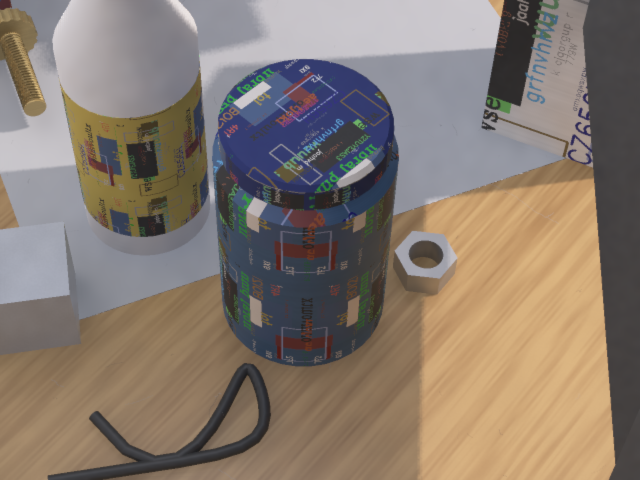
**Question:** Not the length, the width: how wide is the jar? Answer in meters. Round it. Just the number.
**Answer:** 0.07

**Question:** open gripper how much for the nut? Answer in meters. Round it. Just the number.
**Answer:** 0.03

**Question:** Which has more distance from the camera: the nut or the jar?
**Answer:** nut

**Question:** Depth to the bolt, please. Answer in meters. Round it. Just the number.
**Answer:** 0.68

